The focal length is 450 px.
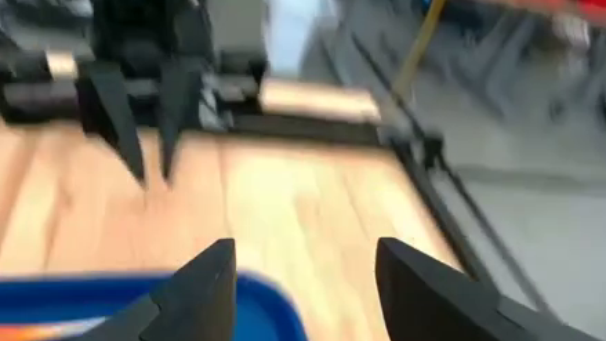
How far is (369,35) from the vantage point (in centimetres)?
372.0

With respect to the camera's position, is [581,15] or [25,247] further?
[581,15]

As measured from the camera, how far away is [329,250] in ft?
1.774

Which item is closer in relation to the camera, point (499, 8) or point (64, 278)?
point (64, 278)

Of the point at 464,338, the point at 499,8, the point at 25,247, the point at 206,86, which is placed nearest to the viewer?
the point at 464,338

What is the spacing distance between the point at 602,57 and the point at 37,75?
3.782 meters

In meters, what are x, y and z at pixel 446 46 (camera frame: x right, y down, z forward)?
(1.157, -1.013, 3.778)

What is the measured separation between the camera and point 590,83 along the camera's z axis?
339.5 cm

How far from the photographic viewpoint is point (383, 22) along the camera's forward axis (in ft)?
13.344

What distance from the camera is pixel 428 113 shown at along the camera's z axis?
2.906 metres

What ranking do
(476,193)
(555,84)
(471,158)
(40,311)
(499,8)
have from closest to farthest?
(40,311)
(476,193)
(471,158)
(499,8)
(555,84)

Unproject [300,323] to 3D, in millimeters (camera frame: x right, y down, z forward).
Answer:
(-4, 149, 431)

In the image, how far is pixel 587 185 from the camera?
270.6cm

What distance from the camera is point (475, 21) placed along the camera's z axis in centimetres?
338.1

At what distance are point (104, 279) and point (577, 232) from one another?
2.428m

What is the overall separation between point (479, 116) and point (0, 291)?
308.7cm

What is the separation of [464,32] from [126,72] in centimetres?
373.1

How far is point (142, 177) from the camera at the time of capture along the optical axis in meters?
0.259

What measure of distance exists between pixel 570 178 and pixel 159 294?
10.115ft

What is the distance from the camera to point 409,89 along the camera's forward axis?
312.4 centimetres

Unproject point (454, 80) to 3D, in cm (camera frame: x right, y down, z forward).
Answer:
(112.5, -67.2, 347.6)

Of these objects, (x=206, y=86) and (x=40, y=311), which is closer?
(x=206, y=86)

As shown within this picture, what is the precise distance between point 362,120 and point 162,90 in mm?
523
